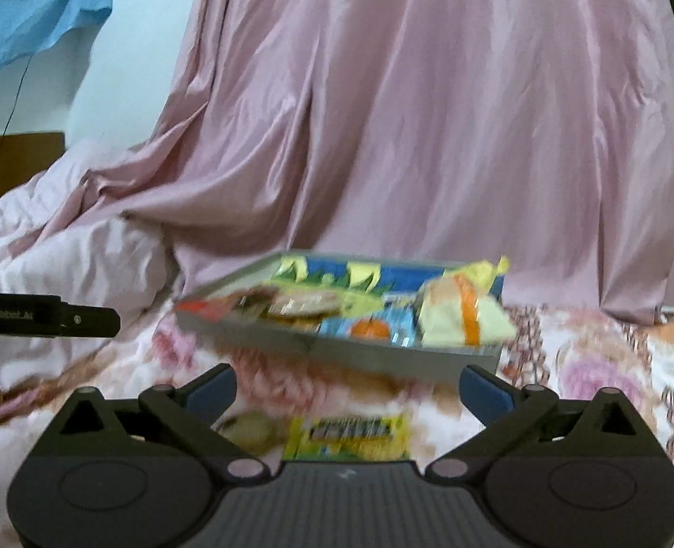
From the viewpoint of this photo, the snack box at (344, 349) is 29.1 cm away.
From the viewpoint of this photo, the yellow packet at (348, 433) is 28.4 cm away.
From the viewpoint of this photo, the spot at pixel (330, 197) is 65.5 cm away.
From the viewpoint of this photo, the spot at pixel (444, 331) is 27.2 cm away.
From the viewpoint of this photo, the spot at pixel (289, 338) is 31.0 cm away.
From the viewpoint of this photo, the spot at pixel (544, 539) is 3.2 cm away.
